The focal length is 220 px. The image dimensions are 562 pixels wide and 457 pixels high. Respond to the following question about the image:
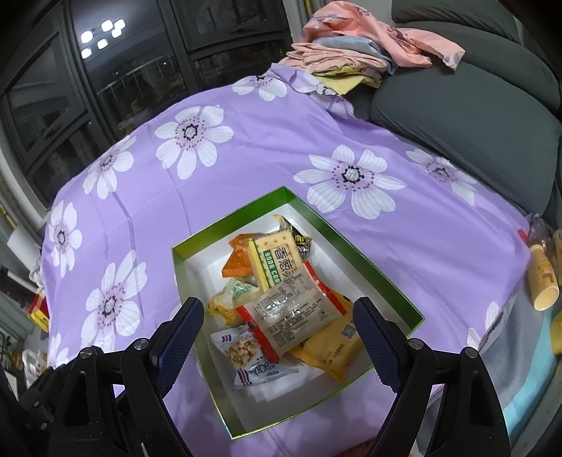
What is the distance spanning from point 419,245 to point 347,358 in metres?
0.210

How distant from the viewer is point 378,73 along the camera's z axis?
1.648 feet

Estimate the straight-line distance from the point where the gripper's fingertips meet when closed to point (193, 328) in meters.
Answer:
0.056

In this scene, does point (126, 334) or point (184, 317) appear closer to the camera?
point (184, 317)

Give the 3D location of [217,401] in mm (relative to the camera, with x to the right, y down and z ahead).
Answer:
(-54, 140, 147)

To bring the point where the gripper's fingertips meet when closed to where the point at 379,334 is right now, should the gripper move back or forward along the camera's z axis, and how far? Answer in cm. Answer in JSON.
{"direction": "back", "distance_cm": 5.1}

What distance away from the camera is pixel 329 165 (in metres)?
0.457

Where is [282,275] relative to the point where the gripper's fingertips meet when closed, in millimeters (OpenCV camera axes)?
(3, 1, 107)

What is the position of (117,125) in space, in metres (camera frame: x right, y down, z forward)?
(-0.896, -0.639, 0.825)

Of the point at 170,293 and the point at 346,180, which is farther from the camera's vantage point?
the point at 346,180

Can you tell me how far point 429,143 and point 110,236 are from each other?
0.941m

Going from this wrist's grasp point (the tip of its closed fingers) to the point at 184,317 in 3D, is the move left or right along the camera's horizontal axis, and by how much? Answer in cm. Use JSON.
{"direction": "left", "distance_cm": 4.5}

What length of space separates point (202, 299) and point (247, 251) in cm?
10.7

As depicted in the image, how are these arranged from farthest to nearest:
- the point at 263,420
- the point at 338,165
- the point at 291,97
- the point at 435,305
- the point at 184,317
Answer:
1. the point at 291,97
2. the point at 338,165
3. the point at 435,305
4. the point at 263,420
5. the point at 184,317

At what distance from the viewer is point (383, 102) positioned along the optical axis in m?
0.544

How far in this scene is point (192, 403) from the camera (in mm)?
198

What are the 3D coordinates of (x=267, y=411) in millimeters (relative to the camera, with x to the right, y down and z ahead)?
(-12, 183, 181)

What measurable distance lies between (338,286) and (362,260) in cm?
6.8

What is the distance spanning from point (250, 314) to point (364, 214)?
249 mm

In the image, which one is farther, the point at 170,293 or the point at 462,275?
the point at 170,293

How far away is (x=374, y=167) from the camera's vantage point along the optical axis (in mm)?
425

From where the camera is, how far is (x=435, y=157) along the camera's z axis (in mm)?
452

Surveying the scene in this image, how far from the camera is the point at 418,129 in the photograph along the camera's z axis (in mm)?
468

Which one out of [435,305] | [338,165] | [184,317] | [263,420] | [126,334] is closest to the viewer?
[184,317]

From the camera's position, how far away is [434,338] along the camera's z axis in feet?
0.634

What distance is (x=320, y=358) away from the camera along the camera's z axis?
0.190 meters

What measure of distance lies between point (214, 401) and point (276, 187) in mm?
395
